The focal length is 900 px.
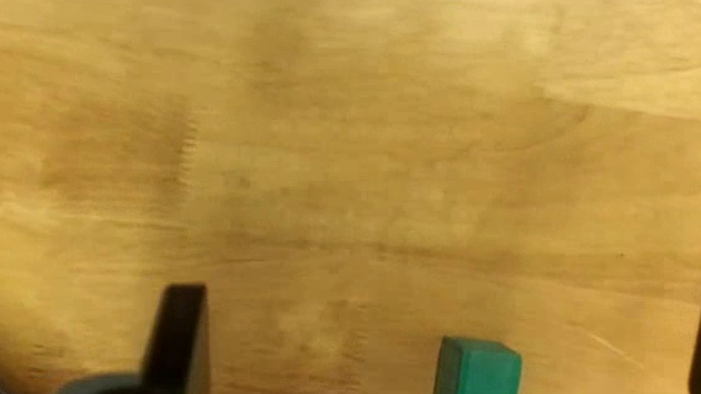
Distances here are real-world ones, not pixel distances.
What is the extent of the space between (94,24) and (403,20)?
129mm

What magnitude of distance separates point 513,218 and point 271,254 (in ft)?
0.34

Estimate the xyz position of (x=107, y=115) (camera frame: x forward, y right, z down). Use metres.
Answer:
(0.374, -0.101, -0.034)

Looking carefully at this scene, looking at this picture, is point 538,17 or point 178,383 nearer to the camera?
point 178,383

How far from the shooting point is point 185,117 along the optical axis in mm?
377

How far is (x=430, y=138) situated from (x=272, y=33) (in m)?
0.08

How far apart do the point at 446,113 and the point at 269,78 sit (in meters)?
0.08

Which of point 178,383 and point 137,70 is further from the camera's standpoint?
point 137,70

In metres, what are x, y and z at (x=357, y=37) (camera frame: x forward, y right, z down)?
(0.385, 0.003, -0.067)

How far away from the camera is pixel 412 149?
0.39 meters

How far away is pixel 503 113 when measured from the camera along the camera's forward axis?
392 mm

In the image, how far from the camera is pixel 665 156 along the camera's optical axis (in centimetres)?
39.9

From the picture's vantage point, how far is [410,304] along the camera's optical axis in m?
0.39

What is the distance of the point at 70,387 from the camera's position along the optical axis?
366 millimetres

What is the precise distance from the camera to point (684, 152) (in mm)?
400

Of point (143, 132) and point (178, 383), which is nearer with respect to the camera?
point (178, 383)

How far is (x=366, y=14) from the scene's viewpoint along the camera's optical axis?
38.6 centimetres
